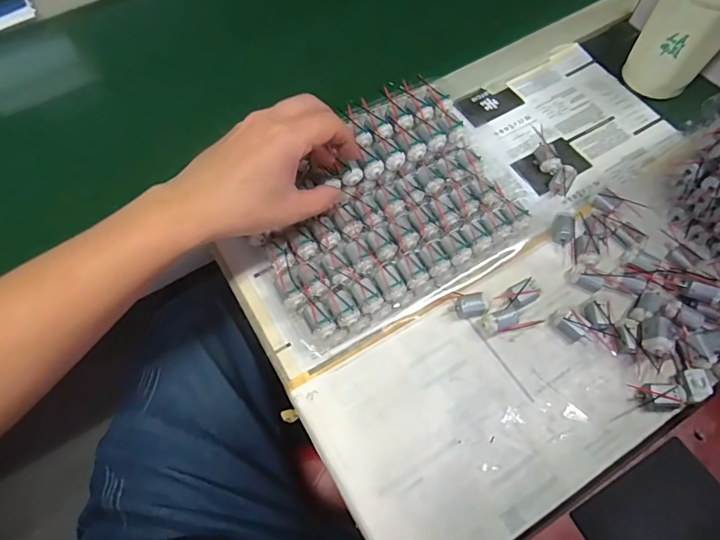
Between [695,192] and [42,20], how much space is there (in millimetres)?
814

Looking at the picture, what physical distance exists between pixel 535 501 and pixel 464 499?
0.051 metres

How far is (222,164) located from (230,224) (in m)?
0.043

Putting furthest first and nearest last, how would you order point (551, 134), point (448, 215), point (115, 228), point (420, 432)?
point (551, 134), point (448, 215), point (420, 432), point (115, 228)

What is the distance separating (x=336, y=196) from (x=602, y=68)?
38.5 cm

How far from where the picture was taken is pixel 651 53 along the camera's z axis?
0.478 m

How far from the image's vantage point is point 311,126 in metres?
0.317

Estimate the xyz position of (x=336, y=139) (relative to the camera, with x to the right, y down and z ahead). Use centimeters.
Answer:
(-1.8, -9.8, 34.1)

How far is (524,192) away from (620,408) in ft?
0.698

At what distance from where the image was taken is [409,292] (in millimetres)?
395

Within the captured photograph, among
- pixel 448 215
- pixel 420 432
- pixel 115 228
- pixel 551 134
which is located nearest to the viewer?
pixel 115 228

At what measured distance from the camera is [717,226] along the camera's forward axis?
0.396 m

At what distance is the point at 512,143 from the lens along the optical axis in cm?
48.2

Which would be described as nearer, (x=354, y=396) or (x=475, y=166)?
(x=354, y=396)

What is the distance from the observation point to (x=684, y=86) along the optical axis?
1.632 ft

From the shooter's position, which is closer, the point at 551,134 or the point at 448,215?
the point at 448,215

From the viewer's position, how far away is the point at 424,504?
0.327 meters

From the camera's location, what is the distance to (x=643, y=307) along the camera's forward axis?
1.258ft

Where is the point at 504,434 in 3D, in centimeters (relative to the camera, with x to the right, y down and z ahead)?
(11.1, 12.6, 35.0)

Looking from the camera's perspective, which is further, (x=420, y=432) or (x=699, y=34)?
(x=699, y=34)

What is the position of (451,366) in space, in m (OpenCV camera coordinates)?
(0.075, 0.079, 0.373)

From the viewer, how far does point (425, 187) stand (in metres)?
0.422

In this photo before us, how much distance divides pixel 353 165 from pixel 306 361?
0.570 feet
